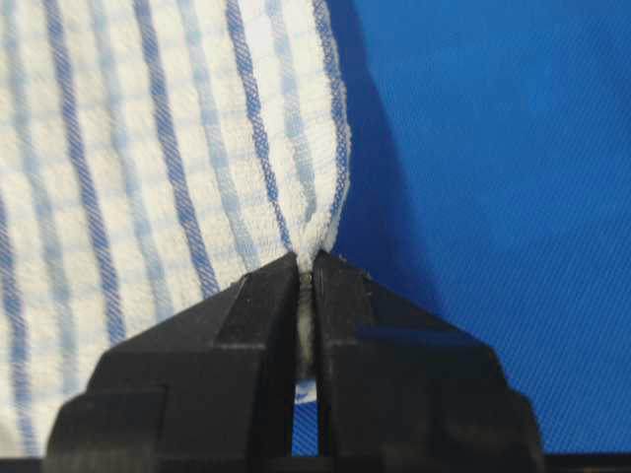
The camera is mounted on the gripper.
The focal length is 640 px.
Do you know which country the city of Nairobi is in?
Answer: Kenya.
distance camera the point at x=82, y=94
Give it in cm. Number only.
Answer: 18.6
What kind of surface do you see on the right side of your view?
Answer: A plain blue cloth surface.
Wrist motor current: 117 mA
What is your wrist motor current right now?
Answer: Your sensor says the wrist motor current is 117 mA.
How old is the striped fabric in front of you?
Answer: Can't tell from the photo.
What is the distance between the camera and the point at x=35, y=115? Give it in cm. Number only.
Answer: 18.5
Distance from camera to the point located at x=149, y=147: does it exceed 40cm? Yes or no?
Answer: no
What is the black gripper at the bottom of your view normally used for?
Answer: It is used for grasping and holding objects.
